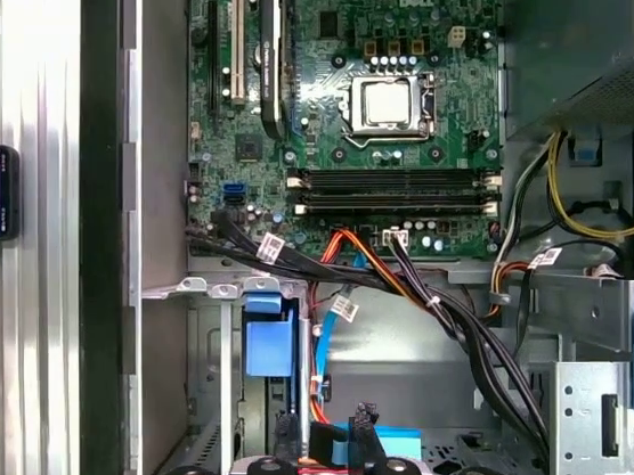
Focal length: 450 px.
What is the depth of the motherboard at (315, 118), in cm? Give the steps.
Real size: about 24.3 cm
Edges: (189, 118), (498, 118)
Size in pixels = 498 - 189 = 309 px
Depth = focal length * real size / size in pixels = 450 * 24.3 / 309 = 35.4 cm
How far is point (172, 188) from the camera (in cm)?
31.7
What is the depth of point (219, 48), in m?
0.357
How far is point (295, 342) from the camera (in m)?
0.224
